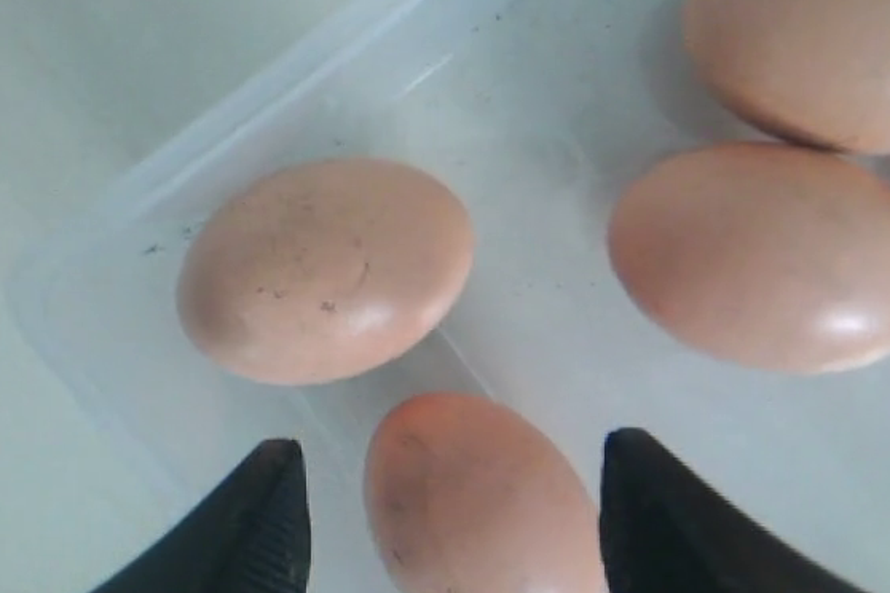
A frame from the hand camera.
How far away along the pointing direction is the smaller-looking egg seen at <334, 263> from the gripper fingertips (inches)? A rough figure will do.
Close to 1 in.
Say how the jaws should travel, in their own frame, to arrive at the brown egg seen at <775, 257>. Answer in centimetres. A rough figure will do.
Shift 6 cm to the right, 3 cm up and 3 cm forward.
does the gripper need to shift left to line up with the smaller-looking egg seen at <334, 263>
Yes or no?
yes
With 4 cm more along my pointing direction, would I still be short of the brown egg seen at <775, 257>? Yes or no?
no
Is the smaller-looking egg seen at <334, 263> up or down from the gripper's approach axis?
Go up.
